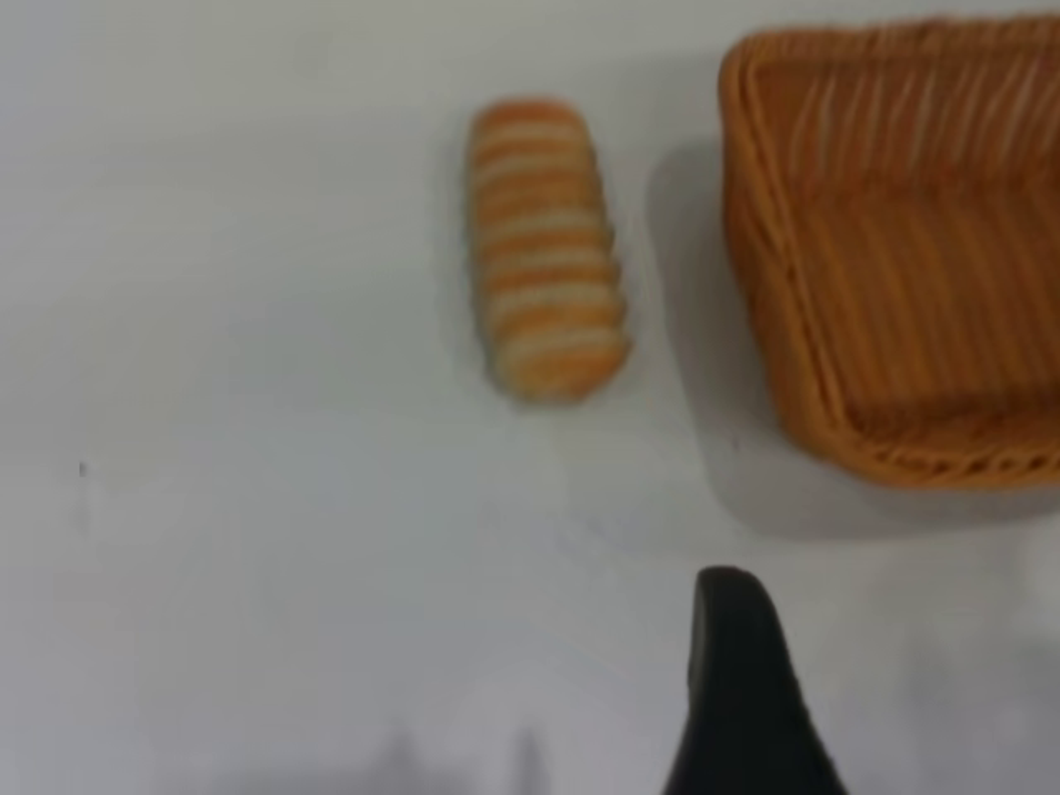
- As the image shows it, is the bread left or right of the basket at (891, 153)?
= left
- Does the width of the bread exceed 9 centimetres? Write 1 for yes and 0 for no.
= 0
